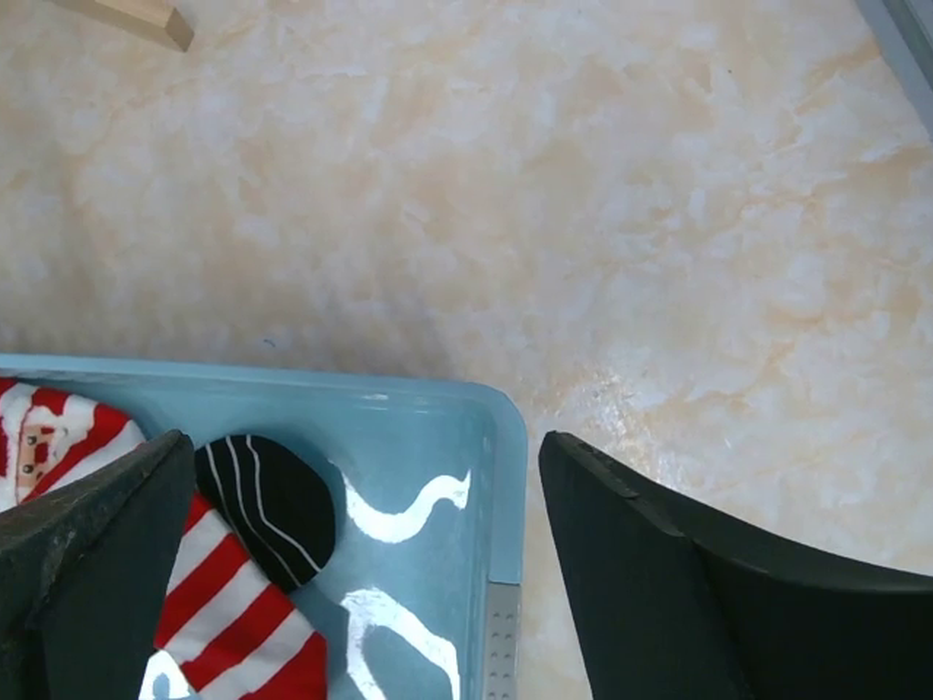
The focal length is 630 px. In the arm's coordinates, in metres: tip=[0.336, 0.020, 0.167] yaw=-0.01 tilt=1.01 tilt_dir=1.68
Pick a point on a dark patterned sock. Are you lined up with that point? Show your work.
Dark patterned sock: at (264, 489)
Going straight down, the gripper lands at: (434, 439)
Offset right in the picture ~ -0.078 m
Offset up in the picture ~ -0.024 m
Picture right, in the arm's axes = (cos(yaw), sin(yaw)) = (cos(-0.01), sin(-0.01)) = (1.000, -0.010)
Picture up, in the arm's axes = (-sin(yaw), cos(yaw)) = (0.010, 1.000)
Move = offset right * picture right + offset up * picture up = -0.078 * (1.000, -0.010) + (-0.024) * (0.010, 1.000) = (-0.078, -0.023) m
New position = tip + move = (0.336, 0.020) + (-0.078, -0.023) = (0.258, -0.003) m
Length of the move = sqrt((-0.078)**2 + (-0.023)**2) = 0.081 m
Lined up (within 0.02 m)? 0.081 >= 0.02, so no
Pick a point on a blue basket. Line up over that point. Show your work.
Blue basket: at (414, 445)
Going straight down, the gripper lands at: (434, 439)
Offset right in the picture ~ -0.009 m
Offset up in the picture ~ -0.003 m
Picture right, in the arm's axes = (cos(yaw), sin(yaw)) = (cos(-0.01), sin(-0.01)) = (1.000, -0.010)
Picture up, in the arm's axes = (-sin(yaw), cos(yaw)) = (0.010, 1.000)
Move = offset right * picture right + offset up * picture up = -0.009 * (1.000, -0.010) + (-0.003) * (0.010, 1.000) = (-0.009, -0.003) m
New position = tip + move = (0.336, 0.020) + (-0.009, -0.003) = (0.327, 0.017) m
Length of the move = sqrt((-0.009)**2 + (-0.003)**2) = 0.009 m
Lined up before moving (within 0.02 m)? 0.009 < 0.02, so yes
